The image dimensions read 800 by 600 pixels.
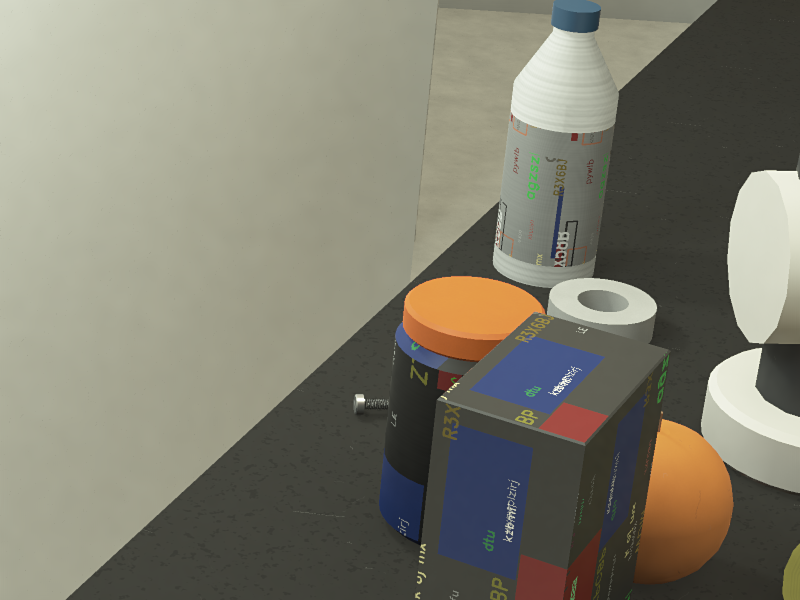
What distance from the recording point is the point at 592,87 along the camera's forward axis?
122.9 centimetres

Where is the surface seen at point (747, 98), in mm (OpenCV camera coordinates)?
(293, -170, 1663)

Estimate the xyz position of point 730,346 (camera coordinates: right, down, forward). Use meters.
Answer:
(0.204, 0.029, 1.222)

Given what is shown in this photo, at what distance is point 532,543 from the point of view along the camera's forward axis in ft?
2.528

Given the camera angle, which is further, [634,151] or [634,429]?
[634,151]

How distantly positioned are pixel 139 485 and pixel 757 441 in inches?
33.46

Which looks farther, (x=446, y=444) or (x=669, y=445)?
(x=669, y=445)

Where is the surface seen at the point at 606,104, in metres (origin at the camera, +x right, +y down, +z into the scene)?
(0.129, -0.122, 1.234)

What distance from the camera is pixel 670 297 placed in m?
1.281

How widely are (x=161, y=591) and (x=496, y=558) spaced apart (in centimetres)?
21.2

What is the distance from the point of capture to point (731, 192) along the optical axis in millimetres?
1461

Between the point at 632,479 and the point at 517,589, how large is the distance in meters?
0.077

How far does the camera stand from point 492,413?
29.90 inches

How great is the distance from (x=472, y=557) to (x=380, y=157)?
140.0 centimetres

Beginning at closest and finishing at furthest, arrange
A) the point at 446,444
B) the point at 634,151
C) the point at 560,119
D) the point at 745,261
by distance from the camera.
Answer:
the point at 446,444 → the point at 745,261 → the point at 560,119 → the point at 634,151

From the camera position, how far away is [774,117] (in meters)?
1.624

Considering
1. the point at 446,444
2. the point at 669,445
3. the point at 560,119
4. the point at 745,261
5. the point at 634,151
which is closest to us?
the point at 446,444

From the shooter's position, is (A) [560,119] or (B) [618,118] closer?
(A) [560,119]

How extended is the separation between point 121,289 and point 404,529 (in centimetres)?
73.2

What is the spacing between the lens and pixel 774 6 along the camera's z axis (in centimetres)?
192.6

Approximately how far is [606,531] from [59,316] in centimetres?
84.5

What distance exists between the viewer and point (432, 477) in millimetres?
781

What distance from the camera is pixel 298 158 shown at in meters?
1.947
